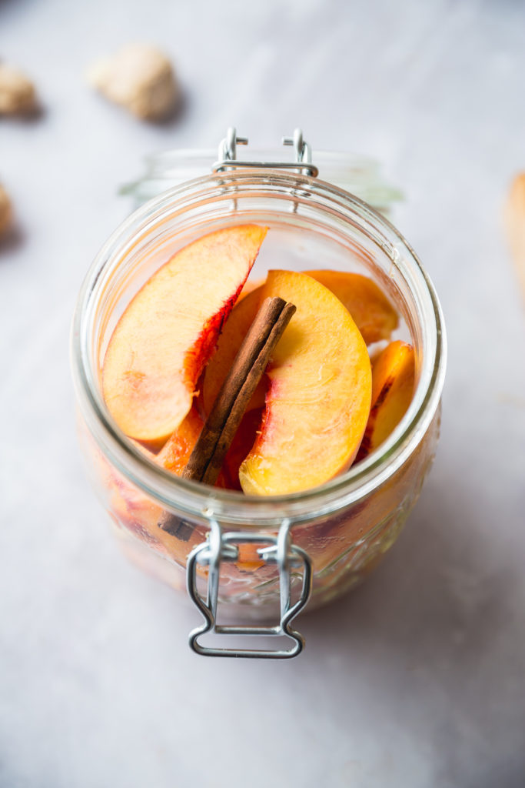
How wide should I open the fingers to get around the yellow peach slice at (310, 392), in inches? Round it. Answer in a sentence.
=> The width of the yellow peach slice at (310, 392) is 1 in.
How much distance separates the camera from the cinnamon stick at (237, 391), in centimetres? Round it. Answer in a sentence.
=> The cinnamon stick at (237, 391) lies at roughly 30 cm from the camera.
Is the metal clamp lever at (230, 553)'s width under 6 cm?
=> Yep
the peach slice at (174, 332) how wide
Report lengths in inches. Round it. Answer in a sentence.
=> Width-wise, the peach slice at (174, 332) comes in at 1 in.
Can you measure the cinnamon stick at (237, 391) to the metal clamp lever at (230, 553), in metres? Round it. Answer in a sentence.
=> Measured in 3D, the distance from the cinnamon stick at (237, 391) to the metal clamp lever at (230, 553) is 0.05 m.
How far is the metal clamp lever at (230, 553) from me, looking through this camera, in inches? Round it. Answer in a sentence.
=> Along the camera's viewing axis, the metal clamp lever at (230, 553) is 11 in out.
